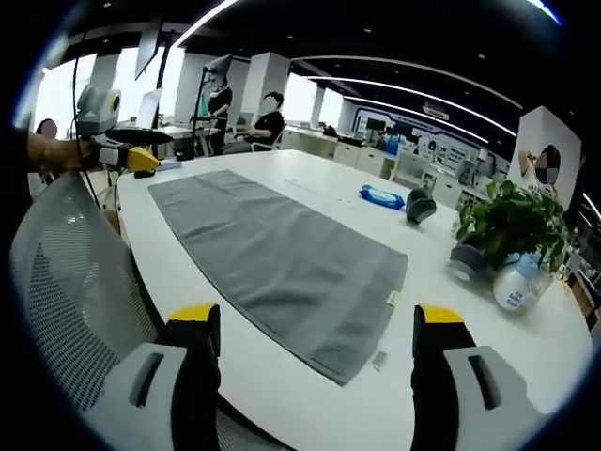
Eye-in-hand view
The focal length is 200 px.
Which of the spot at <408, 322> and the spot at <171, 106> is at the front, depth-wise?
the spot at <408, 322>
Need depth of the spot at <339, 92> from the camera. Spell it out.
five hundred ninety-four centimetres
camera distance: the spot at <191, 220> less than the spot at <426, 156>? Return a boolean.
true
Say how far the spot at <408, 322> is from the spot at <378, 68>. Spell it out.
five hundred nineteen centimetres
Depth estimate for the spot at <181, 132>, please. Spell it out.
one hundred seventy-two centimetres
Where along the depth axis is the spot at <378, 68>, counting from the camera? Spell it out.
three hundred fifty centimetres
